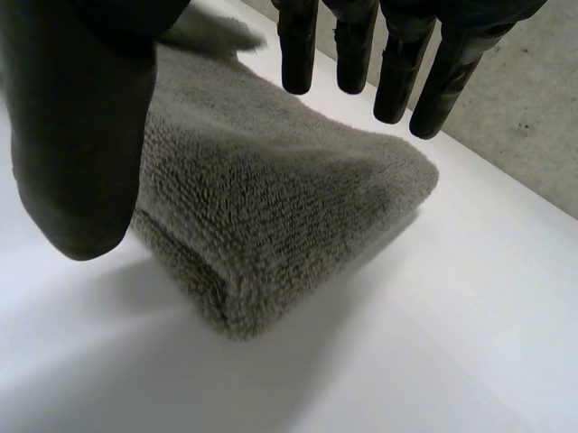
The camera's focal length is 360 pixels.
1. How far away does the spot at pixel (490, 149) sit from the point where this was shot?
24.3 in
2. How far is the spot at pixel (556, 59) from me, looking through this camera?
21.2 in
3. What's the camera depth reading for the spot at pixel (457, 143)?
24.4 in
